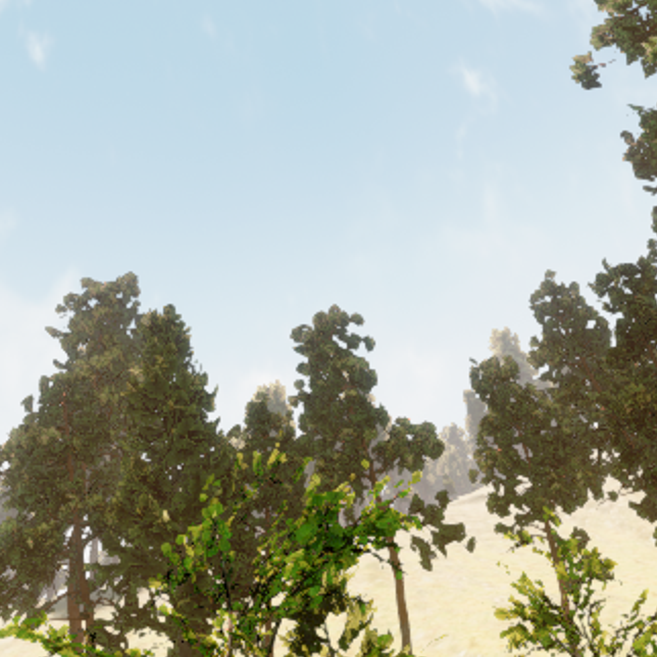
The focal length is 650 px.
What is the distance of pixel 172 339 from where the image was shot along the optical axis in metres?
52.3

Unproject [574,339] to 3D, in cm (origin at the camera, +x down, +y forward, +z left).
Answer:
(59, 5086, -1943)

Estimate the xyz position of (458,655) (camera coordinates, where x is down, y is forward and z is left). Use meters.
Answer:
(28.00, 62.55, -11.74)

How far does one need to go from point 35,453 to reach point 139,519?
36.2 ft

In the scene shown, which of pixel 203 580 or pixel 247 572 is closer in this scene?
pixel 203 580

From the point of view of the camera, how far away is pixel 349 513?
50374mm

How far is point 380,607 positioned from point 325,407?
123 ft

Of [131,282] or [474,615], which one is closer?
[131,282]

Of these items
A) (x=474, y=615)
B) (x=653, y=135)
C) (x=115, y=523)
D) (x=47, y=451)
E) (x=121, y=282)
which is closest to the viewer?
(x=653, y=135)

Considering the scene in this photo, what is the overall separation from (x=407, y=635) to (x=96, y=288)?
41.0m

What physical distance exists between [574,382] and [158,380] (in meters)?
30.7

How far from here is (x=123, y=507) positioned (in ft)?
149

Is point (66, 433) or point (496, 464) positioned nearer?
point (496, 464)

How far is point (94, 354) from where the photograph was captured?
60792mm

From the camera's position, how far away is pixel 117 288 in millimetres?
65627

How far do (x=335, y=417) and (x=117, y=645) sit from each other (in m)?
18.7

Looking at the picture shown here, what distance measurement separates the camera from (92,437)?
5100 cm

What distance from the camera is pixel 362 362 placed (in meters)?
49.4

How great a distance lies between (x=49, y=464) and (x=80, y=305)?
51.5 ft

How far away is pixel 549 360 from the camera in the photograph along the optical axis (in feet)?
168

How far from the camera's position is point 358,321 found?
53415mm

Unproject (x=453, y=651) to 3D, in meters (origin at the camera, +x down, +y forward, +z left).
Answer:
(28.15, 63.67, -11.59)

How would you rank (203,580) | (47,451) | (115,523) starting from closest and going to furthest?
(203,580), (115,523), (47,451)
